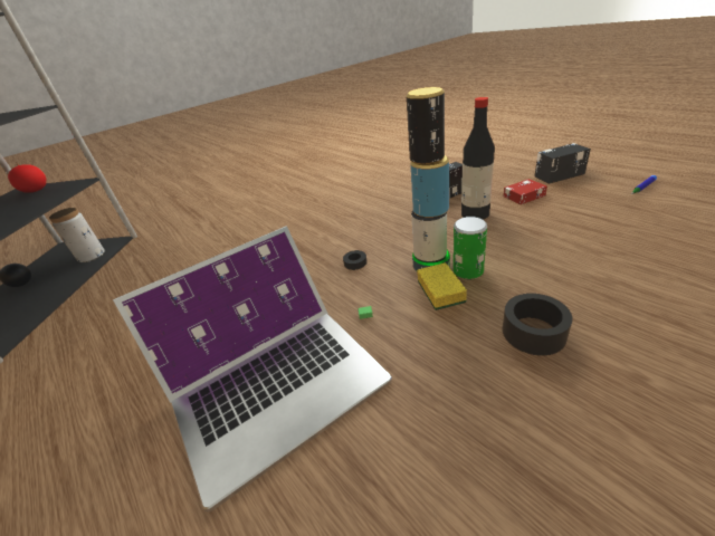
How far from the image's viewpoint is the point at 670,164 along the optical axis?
3.611ft

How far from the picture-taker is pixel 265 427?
559 millimetres

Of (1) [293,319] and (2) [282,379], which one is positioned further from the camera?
(1) [293,319]

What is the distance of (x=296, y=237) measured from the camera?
1055 mm

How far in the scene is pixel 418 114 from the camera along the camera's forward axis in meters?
0.632

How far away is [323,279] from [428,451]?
463 mm

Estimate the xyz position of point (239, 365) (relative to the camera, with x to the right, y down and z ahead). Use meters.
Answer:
(-0.215, 0.179, 0.668)

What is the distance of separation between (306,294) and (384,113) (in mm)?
1676

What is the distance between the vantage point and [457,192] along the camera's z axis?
3.687 feet

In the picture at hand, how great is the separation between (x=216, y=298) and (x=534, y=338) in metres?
0.551

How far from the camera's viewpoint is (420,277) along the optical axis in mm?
780

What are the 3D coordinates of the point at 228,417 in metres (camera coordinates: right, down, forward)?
(-0.205, 0.237, 0.582)

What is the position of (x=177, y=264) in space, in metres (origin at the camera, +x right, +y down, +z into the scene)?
(-0.506, -0.011, 1.024)

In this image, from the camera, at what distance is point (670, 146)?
47.35 inches

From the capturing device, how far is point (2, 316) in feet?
3.016

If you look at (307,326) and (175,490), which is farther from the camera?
(307,326)

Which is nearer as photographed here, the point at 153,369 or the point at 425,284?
the point at 153,369

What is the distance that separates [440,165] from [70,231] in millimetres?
1030

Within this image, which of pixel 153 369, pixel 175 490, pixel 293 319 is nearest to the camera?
pixel 175 490

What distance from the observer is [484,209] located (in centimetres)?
97.5

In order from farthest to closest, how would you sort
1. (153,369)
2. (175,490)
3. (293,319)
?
(293,319) → (153,369) → (175,490)

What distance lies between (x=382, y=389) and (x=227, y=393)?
0.263 m

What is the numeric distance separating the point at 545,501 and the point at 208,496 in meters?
0.429
